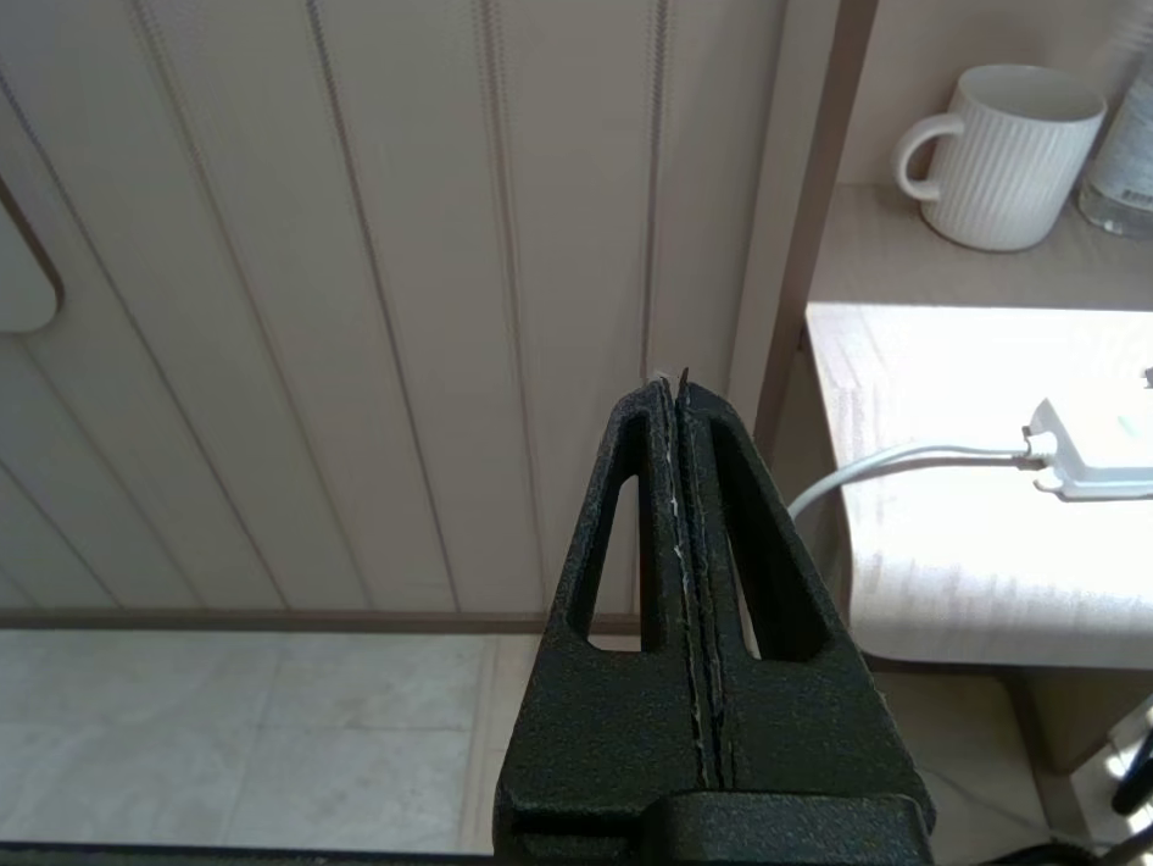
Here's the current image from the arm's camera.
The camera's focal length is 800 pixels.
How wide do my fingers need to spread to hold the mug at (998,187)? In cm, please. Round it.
10 cm
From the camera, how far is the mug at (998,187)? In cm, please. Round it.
50 cm
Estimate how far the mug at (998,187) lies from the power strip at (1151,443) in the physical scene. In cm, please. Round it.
20 cm
